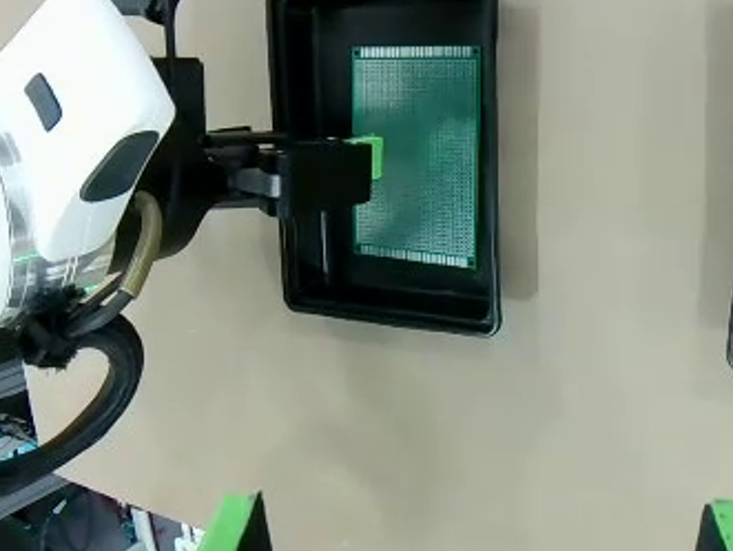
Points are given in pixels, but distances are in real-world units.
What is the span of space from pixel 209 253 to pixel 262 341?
7.1 centimetres

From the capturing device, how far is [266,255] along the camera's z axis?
50.6 centimetres

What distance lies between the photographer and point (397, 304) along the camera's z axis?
43.9 centimetres

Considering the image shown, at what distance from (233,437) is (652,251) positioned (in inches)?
12.92

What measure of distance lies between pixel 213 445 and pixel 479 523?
21.4cm

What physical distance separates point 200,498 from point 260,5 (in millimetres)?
368

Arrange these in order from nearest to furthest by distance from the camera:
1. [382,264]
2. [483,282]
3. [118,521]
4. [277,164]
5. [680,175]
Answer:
[277,164] → [680,175] → [483,282] → [382,264] → [118,521]

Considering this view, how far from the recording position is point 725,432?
37.2 cm

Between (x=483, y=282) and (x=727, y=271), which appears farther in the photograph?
(x=483, y=282)

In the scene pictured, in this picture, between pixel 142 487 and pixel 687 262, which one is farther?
pixel 142 487

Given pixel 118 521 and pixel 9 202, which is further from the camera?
pixel 118 521

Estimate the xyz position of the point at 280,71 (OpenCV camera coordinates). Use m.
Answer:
(-0.050, -0.115, 0.437)

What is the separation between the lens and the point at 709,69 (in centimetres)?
34.0

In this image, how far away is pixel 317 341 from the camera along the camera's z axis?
0.50 metres

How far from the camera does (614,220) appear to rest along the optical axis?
15.03 inches

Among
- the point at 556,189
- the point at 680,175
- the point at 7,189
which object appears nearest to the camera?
the point at 7,189

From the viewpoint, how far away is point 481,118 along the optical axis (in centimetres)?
38.2

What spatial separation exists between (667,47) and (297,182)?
0.608 feet

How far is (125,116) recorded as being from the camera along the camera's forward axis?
240 millimetres

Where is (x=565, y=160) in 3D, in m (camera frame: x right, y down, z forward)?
(0.100, -0.059, 0.389)

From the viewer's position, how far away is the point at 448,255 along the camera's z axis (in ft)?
1.43

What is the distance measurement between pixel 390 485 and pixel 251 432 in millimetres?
115

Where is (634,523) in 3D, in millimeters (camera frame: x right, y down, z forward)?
(147, 139, 410)
